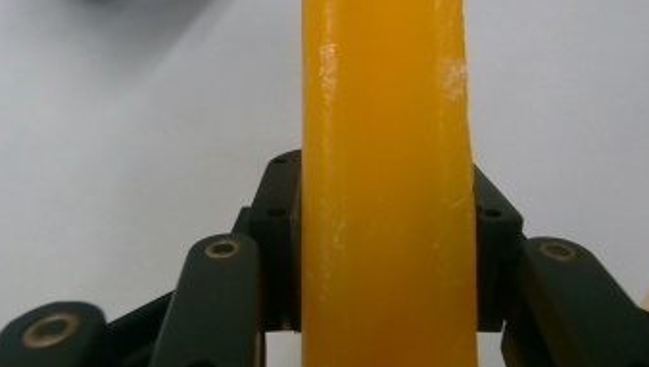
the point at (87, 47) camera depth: 207 mm
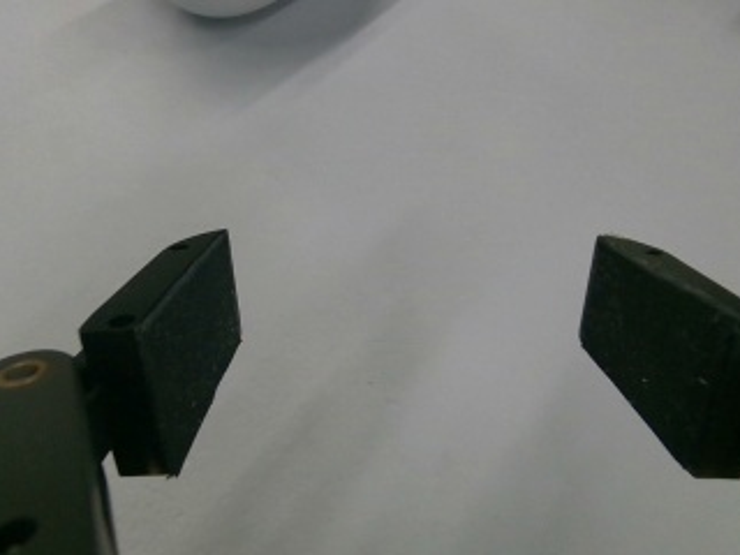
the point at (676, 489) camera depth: 162 mm
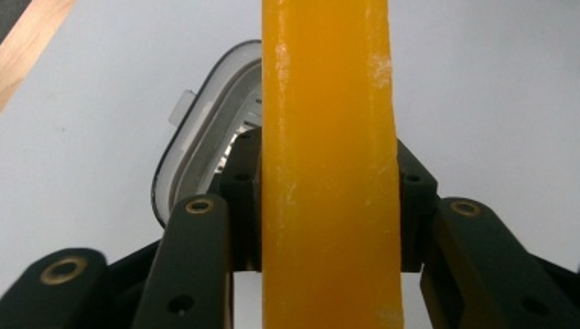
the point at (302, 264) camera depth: 67 mm
